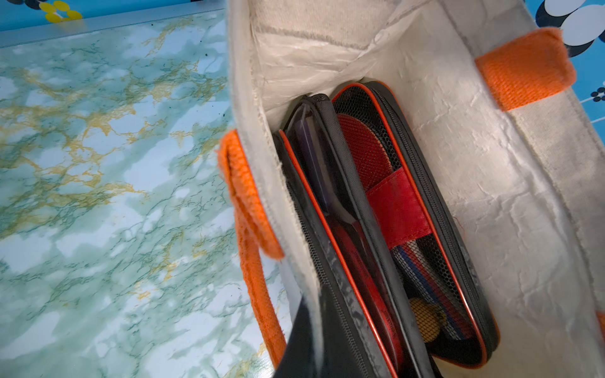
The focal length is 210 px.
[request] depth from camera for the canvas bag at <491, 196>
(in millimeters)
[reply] 178 mm.
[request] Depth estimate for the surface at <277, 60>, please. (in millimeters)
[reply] 119 mm.
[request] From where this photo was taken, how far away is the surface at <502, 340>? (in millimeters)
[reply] 189 mm.
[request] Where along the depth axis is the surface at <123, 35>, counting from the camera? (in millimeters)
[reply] 296 mm.
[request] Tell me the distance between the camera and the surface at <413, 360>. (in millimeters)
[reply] 165 mm.
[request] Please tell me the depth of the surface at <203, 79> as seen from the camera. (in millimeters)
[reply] 314 mm.
